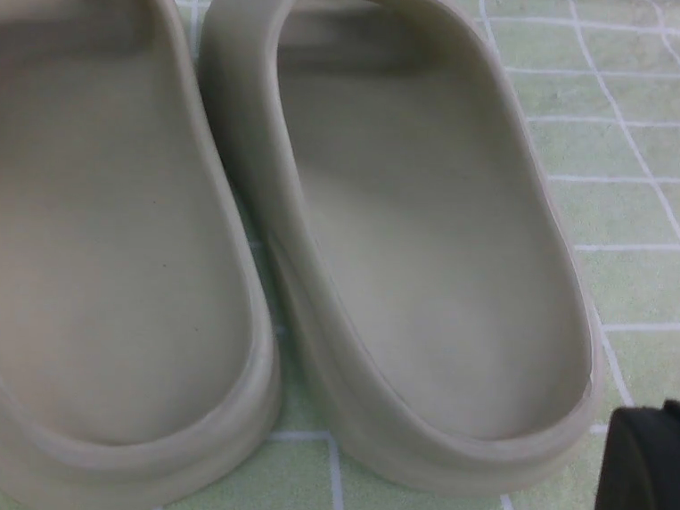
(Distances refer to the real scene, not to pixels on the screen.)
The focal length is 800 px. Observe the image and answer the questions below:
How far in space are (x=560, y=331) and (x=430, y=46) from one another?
4.73 inches

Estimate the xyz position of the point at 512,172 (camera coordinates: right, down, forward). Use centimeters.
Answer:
(5.9, -2.8, 27.4)

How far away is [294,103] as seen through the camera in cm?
31.7

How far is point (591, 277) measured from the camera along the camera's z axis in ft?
0.948

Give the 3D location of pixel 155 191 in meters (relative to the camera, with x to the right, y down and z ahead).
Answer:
(-0.060, -0.021, 0.262)

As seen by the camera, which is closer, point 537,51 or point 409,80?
point 409,80

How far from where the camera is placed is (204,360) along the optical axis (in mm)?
221

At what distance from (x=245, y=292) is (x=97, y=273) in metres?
0.051

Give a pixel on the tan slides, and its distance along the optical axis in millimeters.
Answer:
[86,253], 249 millimeters

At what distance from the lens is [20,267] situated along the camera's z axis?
242 millimetres

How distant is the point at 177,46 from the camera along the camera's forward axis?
0.269 m

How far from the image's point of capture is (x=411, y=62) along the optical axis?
0.316 metres

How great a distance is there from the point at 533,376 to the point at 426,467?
45 millimetres

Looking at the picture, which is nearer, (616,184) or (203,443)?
(203,443)

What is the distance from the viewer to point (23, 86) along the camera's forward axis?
11.68 inches

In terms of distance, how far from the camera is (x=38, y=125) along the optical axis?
0.935ft
